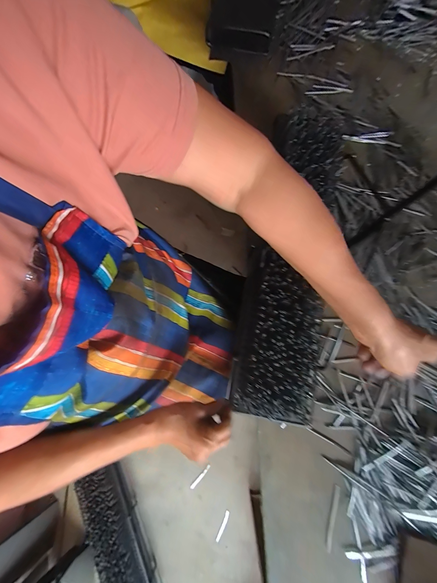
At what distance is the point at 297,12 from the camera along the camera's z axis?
63.1 cm

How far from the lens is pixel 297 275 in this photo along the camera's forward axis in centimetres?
40.5

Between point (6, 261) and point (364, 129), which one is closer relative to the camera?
point (6, 261)

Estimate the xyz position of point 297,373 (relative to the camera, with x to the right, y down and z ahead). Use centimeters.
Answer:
(12.8, 13.2, 37.9)

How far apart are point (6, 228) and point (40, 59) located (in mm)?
102

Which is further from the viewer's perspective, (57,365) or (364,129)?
(364,129)

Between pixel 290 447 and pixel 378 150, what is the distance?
74.1 centimetres

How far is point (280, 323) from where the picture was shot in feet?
1.283

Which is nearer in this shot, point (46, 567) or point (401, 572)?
point (401, 572)

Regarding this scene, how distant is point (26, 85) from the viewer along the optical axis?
0.422ft

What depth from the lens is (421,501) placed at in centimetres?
42.5

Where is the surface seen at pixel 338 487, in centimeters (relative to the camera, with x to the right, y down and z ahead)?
(23.1, 37.7, 45.0)

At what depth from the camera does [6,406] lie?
0.636 ft

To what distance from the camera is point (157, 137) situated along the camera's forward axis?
17.8cm

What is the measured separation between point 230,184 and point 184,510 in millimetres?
1144

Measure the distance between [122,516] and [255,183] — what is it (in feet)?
3.568

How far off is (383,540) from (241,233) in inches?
38.22

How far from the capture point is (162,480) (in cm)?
89.9

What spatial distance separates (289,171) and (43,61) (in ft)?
0.637

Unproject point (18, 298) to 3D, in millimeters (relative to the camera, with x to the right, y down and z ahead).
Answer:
(-149, 5, 174)

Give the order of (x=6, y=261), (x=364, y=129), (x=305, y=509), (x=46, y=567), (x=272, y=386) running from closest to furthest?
(x=6, y=261) < (x=272, y=386) < (x=305, y=509) < (x=364, y=129) < (x=46, y=567)

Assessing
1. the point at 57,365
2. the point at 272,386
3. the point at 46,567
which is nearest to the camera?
the point at 57,365

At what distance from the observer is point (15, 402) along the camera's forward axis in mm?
199
